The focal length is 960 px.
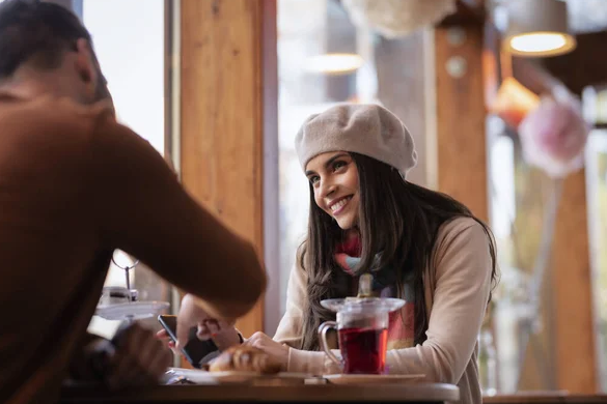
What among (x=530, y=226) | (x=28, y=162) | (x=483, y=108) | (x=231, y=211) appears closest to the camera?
(x=28, y=162)

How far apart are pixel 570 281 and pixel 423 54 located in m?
2.55

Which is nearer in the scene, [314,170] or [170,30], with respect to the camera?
[314,170]

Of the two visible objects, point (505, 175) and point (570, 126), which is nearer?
point (570, 126)

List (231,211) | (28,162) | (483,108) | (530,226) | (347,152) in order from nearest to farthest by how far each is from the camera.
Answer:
(28,162)
(347,152)
(231,211)
(483,108)
(530,226)

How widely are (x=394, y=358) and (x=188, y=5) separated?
7.05ft

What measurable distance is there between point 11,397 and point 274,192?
249cm

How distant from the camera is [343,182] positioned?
2504 millimetres

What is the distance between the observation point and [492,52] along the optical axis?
21.0 feet

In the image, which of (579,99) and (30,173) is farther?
(579,99)

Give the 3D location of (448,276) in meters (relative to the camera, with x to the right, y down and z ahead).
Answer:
(0.34, 0.18, 2.27)

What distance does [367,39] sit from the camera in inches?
258

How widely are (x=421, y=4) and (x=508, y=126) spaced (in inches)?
183

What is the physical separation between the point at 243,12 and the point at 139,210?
2.44 m

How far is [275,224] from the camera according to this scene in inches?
150

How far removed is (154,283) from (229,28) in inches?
40.6

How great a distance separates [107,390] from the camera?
1.47 meters

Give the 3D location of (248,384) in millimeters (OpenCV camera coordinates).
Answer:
(-81, 271, 1418)

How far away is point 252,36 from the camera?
146 inches

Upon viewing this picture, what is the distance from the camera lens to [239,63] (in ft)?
12.2

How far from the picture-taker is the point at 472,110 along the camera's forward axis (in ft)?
19.7

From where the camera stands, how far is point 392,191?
2.50 meters

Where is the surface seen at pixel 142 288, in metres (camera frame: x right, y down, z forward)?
(-0.58, 0.31, 3.48)
